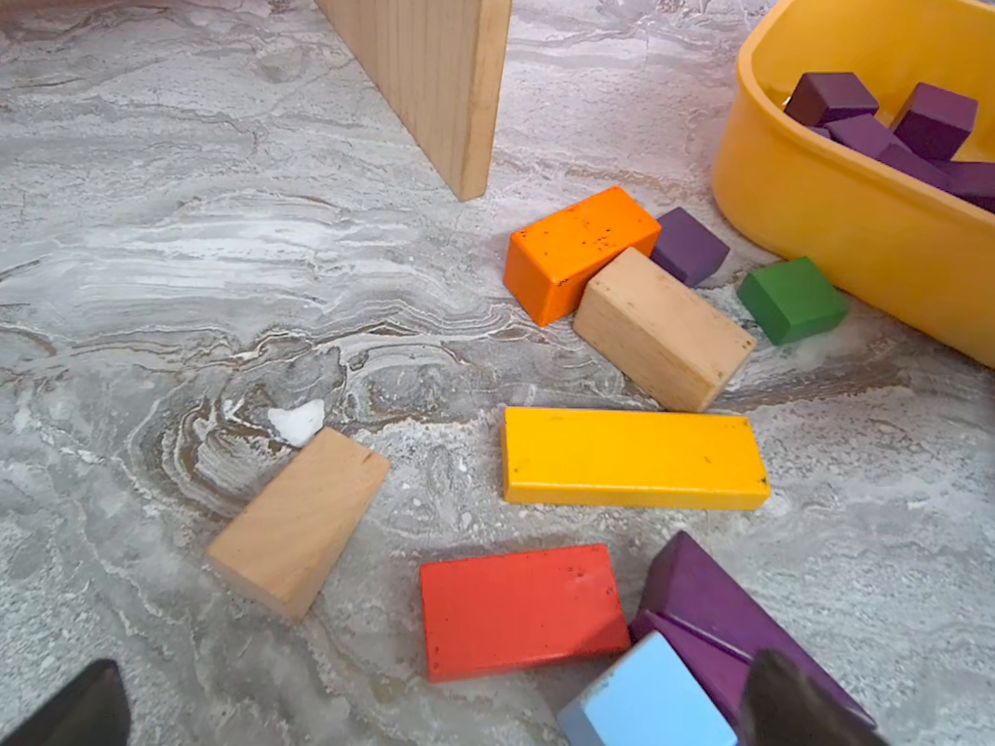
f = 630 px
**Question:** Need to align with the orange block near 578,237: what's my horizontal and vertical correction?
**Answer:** 5.8 cm right, then 0.2 cm up

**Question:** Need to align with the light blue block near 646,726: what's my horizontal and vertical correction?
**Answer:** 5.3 cm right, then 6.9 cm down

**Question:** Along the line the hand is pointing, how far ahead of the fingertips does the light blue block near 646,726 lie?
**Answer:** 3.7 cm

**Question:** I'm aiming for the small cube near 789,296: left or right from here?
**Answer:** right

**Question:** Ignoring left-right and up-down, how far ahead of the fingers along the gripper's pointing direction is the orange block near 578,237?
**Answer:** 18.3 cm

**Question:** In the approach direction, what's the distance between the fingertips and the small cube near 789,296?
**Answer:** 17.9 cm

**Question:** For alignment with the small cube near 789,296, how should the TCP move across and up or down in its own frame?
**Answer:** 14.8 cm right, then 2.1 cm down

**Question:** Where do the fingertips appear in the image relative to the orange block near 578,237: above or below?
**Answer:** below

